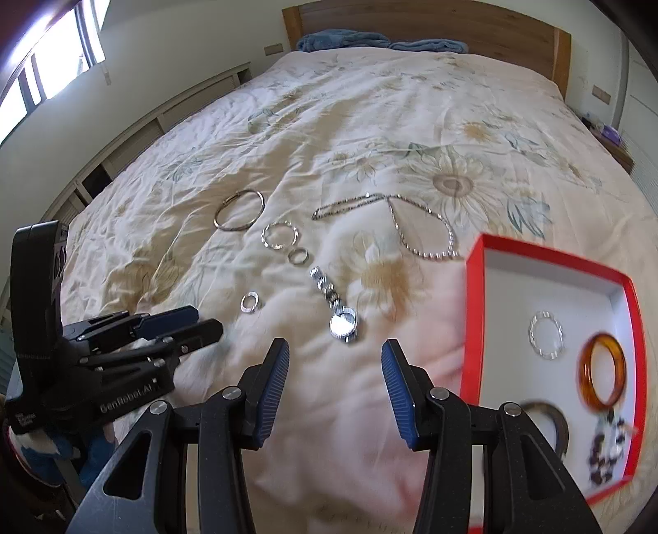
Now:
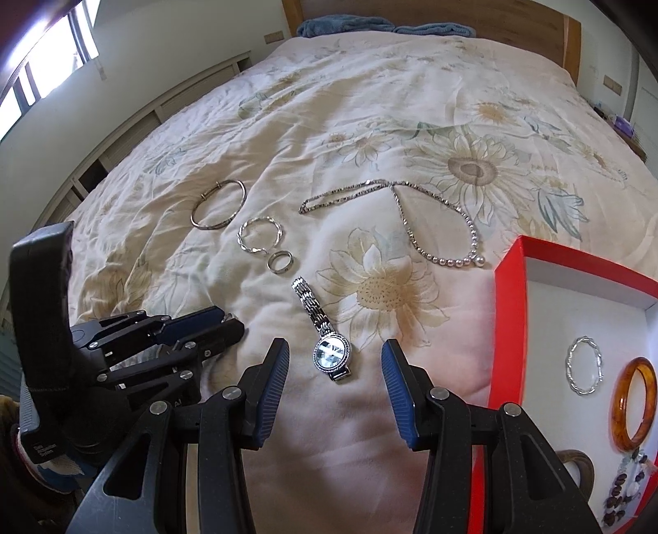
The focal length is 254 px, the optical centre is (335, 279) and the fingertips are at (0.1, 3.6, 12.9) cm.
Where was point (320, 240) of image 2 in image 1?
[330, 240]
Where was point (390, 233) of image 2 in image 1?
[385, 235]
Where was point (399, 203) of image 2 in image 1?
[393, 212]
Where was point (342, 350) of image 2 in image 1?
[352, 320]
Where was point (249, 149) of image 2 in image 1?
[264, 163]
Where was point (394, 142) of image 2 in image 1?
[388, 162]
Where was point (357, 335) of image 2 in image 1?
[362, 309]
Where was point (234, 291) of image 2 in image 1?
[257, 278]
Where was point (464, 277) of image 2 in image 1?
[443, 267]
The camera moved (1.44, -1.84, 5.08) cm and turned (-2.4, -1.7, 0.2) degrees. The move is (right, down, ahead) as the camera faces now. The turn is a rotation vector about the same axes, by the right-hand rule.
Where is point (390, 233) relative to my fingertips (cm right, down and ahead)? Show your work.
In image 1: (385, 235)
Lens distortion: small
Without the rotation = (385, 235) rotated by (2.4, 1.7, -0.2) degrees = (393, 223)
Shift in y = 223 - 233 = -10 px
Pixels from centre = 223 - 279 = -56 px
Depth = (focal length · move down - pixels from centre · move ahead) / shift = (254 · (-1.84) - (-56) · 5.08) / (-10) = (-467.36 - (-284.48)) / (-10) = -182.88 / (-10) = 18.3 cm
Right of the camera = (x - centre x) · depth / focal length = (390 - 335) · 18.3 / 254 = 4.0 cm
Down from the camera = (y - centre y) · depth / focal length = (233 - 279) · 18.3 / 254 = -3.3 cm
From the fingertips = (right, down, depth) - fingertips = (4.0, -3.3, 18.3) - (0.1, 3.6, 12.9) = (3.9, -6.9, 5.4) cm
If I closed now, would that point be between the fingertips? no
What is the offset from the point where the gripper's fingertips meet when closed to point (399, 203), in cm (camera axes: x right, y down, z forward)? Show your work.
In image 1: (393, 212)
Lens distortion: small
Without the rotation = (393, 212) rotated by (2.4, 1.7, -0.2) degrees = (401, 200)
Shift in y = 200 - 203 = -3 px, too small to triangulate
Estimated depth ≈ 18.4 cm
Right of the camera ≈ 4.9 cm
Down from the camera ≈ -5.8 cm
From the fingertips = (right, down, depth) - fingertips = (4.9, -5.8, 18.4) - (0.1, 3.6, 12.9) = (4.8, -9.4, 5.5) cm
If I closed now, would that point be between the fingertips? no
